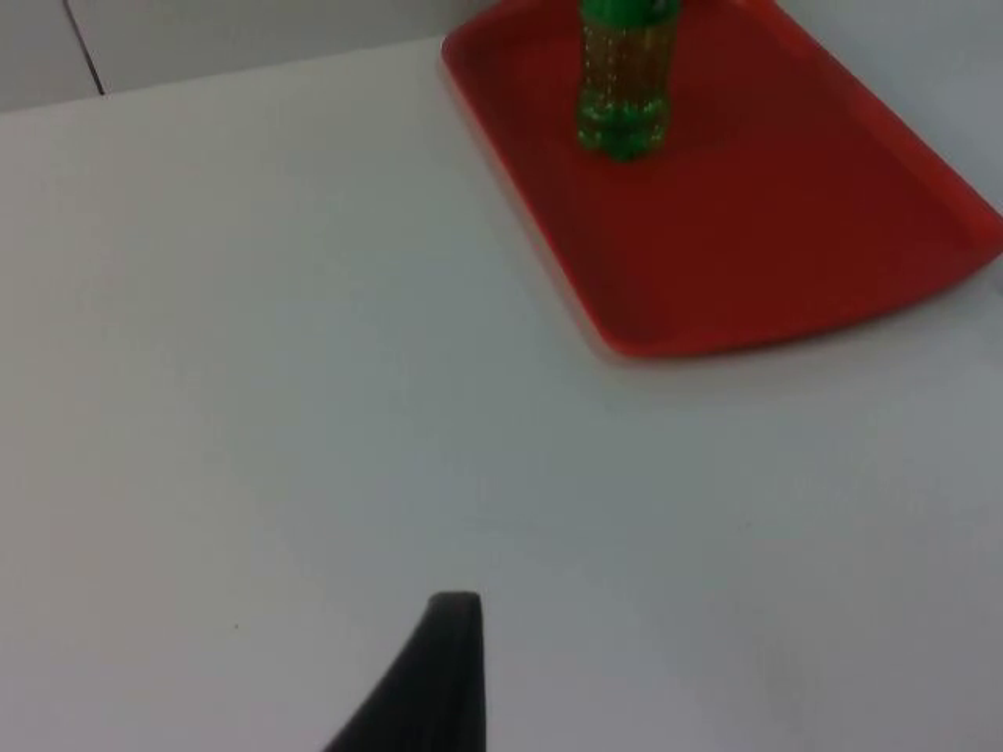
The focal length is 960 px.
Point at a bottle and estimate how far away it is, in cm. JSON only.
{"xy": [629, 35], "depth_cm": 56.3}
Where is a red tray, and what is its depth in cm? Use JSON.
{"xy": [792, 212], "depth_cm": 59.2}
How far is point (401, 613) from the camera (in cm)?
42.8
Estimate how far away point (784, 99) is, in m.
0.67
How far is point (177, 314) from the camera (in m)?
0.55
